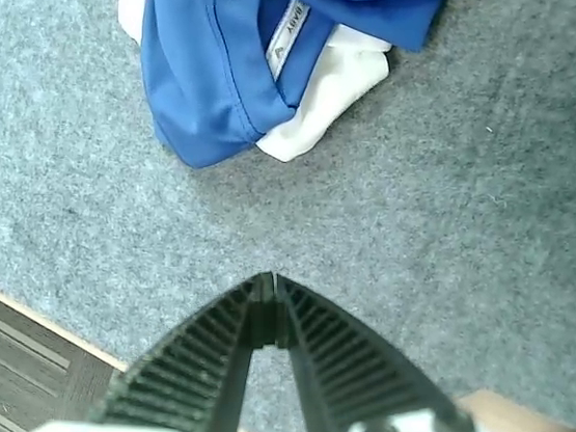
Distance of the spot at pixel (x=207, y=72) from camera < 9.7 cm? Return a boolean.
Answer: false
Distance of the spot at pixel (x=257, y=61) from the lens in cm?
Answer: about 22.2 cm
Let me know the depth of the spot at pixel (x=385, y=319). Use cm.
Answer: about 26.1 cm
Estimate the distance between the camera and the spot at pixel (x=17, y=127). Use cm.
Answer: about 32.2 cm
